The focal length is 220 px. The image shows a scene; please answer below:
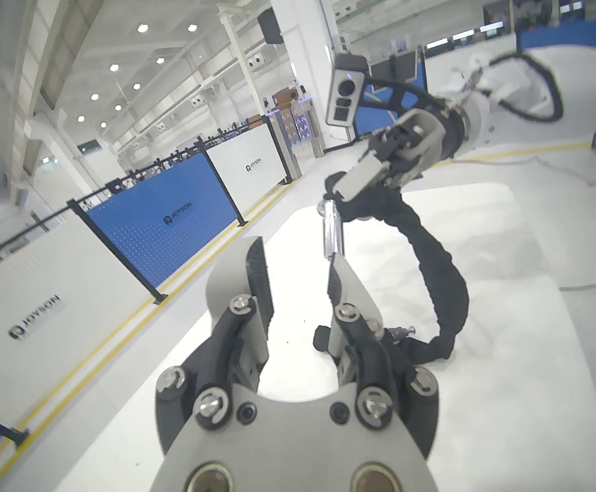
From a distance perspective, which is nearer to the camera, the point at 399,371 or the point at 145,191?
the point at 399,371

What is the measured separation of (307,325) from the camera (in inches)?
13.96

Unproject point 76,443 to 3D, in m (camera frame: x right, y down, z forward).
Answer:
(-1.288, 1.141, 1.171)

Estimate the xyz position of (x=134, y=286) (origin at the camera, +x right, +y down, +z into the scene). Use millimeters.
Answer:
(-1450, 311, 2010)

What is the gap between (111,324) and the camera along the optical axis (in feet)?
6.081

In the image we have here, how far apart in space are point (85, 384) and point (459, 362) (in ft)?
7.611

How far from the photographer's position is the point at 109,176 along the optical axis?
14.867 feet

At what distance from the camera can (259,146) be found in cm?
309.4

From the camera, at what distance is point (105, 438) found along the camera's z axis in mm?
306

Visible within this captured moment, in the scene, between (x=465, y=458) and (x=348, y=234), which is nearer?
(x=465, y=458)

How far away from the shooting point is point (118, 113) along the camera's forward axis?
15.528 feet

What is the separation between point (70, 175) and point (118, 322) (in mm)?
3742

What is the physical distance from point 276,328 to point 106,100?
644.1cm

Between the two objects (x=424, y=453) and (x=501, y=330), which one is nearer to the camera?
(x=424, y=453)

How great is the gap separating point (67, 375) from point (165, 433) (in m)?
2.522

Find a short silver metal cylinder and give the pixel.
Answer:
(332, 228)

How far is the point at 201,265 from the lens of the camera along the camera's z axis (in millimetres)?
2277

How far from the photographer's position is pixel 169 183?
2231 mm
